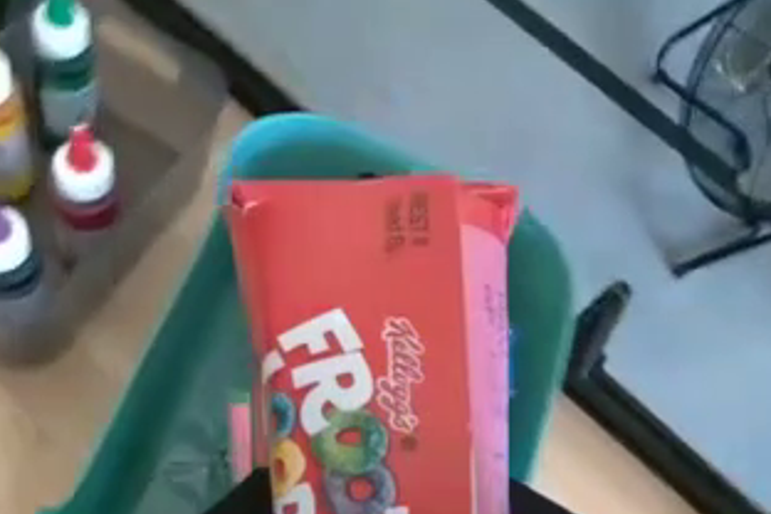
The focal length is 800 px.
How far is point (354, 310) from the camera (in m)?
0.09
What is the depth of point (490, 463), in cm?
8.6
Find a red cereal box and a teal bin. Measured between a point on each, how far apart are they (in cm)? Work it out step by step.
Red cereal box: at (369, 258), depth: about 9.1 cm
Teal bin: at (154, 480), depth: about 42.4 cm
Offset in the image plane: about 11.3 cm
Depth offset = 42.4 - 9.1 = 33.3 cm
Distance = sqrt(offset in the image plane^2 + depth offset^2) = sqrt(11.3^2 + 33.3^2) = 35.2 cm
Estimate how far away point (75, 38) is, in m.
0.42
